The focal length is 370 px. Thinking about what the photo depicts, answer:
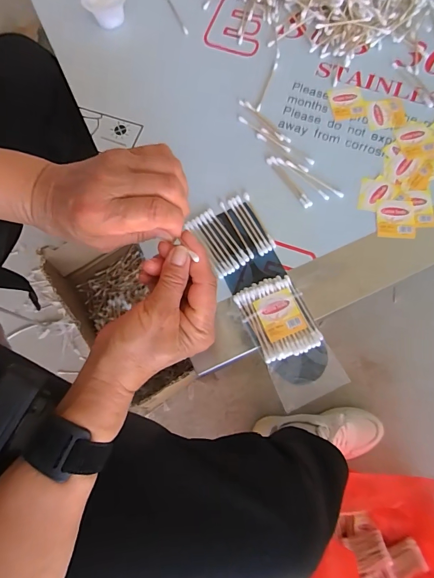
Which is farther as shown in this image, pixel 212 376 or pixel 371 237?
pixel 212 376

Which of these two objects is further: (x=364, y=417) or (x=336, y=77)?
(x=364, y=417)

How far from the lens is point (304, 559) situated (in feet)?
0.995

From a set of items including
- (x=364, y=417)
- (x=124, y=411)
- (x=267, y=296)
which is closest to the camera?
(x=124, y=411)

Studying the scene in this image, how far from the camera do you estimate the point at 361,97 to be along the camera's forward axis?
440 mm

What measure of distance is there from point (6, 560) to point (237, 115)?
45.0cm

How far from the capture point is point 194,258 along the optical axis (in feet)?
0.917

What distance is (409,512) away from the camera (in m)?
0.654

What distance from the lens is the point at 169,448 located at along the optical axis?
0.337 m

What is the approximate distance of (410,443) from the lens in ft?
2.433

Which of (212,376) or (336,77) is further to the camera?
(212,376)

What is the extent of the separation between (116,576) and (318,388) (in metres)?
0.223

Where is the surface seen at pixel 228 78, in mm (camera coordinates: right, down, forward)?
(14, -253, 450)

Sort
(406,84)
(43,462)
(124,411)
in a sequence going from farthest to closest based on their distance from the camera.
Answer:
(406,84) → (124,411) → (43,462)

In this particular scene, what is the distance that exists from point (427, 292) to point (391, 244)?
0.536 metres

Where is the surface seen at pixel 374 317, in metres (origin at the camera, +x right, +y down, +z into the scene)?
(0.358, 0.065, 0.842)

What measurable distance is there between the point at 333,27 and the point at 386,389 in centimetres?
67.1

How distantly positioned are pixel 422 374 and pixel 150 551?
0.705 meters

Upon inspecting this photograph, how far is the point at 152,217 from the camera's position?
25.1 centimetres

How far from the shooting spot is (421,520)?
0.653 m

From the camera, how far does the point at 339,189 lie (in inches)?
16.01

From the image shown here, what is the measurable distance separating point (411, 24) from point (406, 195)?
0.235m

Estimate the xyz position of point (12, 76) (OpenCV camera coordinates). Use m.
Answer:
(-0.238, -0.247, 0.435)
